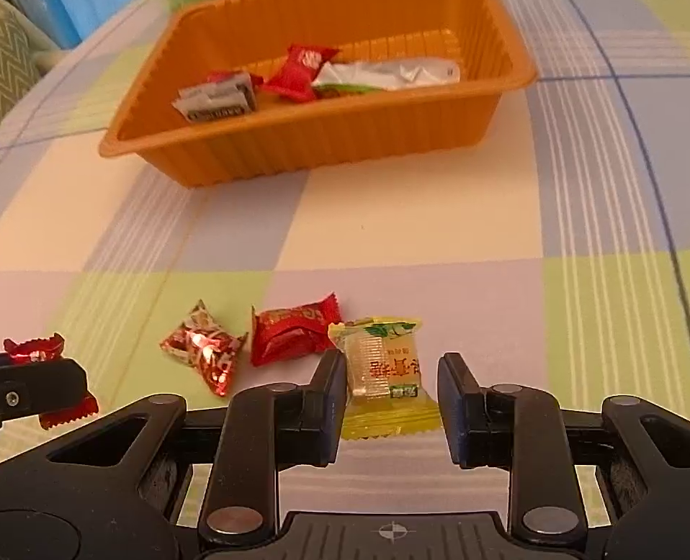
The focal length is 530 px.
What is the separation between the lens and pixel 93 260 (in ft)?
1.135

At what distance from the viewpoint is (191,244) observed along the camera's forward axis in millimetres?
333

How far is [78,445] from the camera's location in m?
0.075

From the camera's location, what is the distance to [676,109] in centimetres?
31.3

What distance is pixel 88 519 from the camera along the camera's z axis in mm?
57

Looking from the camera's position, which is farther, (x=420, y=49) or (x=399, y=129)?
(x=420, y=49)

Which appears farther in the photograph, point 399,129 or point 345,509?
point 399,129

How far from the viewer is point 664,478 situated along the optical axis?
0.198ft

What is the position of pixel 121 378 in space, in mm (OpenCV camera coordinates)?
(-124, 55, 276)

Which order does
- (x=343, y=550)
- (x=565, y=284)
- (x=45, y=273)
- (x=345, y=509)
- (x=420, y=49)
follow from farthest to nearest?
(x=420, y=49), (x=45, y=273), (x=565, y=284), (x=345, y=509), (x=343, y=550)

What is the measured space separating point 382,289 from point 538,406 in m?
0.192

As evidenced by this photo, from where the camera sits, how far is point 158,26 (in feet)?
2.007

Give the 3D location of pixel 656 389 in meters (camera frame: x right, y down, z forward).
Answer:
(0.135, 0.051, 0.205)

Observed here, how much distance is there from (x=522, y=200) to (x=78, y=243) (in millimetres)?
307

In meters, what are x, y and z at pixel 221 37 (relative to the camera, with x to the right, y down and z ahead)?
(-0.115, -0.216, 0.443)

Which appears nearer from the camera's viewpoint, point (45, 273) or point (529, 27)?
point (45, 273)

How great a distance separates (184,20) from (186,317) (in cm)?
28.6

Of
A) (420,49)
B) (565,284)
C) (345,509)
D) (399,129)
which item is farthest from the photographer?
(420,49)

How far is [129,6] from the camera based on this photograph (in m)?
0.720

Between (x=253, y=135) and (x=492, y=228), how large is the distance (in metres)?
0.151

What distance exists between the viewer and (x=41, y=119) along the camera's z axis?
519mm

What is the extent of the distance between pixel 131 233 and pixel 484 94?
249 mm

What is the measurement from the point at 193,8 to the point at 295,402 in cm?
44.2
